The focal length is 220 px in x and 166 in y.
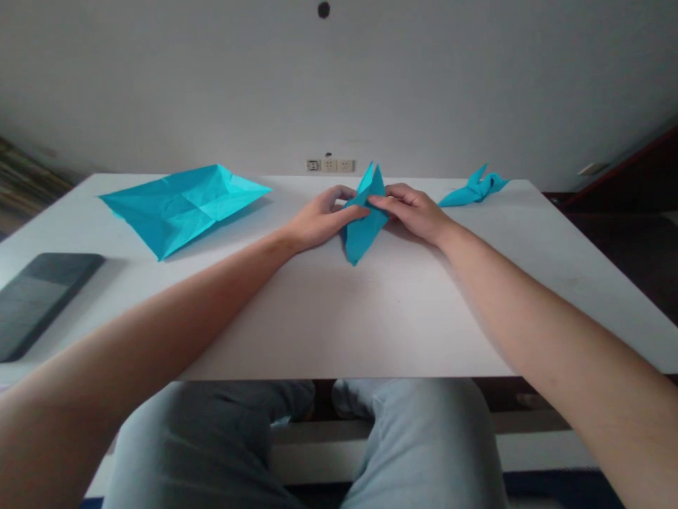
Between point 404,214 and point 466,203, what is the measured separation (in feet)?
0.645

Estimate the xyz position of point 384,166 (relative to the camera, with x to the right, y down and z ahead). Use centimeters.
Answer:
(24.7, -62.9, 119.7)

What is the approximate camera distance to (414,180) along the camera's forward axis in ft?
4.097

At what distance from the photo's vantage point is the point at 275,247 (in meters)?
0.259

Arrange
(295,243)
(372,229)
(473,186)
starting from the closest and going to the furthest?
(295,243), (372,229), (473,186)

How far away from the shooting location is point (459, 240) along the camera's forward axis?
27.3 cm

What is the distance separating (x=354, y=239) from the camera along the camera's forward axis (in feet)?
1.002

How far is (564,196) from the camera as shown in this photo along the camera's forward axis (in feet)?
4.477

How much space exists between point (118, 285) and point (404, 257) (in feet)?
1.240

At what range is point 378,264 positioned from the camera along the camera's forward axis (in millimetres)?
307

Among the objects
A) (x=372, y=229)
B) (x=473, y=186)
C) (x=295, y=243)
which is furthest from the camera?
(x=473, y=186)

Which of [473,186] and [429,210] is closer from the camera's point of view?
[429,210]

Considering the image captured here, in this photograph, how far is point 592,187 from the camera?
124.9 cm

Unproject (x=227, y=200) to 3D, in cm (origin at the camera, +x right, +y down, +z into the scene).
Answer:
(-18.6, -11.9, 36.9)

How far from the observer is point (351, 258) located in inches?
12.09

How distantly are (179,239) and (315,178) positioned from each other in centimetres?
30.9

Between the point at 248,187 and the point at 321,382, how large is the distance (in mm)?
757

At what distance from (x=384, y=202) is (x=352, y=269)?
12.5cm

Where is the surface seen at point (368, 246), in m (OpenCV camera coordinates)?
(0.042, -0.016, 0.309)

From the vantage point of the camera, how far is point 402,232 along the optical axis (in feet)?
1.110

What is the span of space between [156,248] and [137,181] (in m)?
0.197
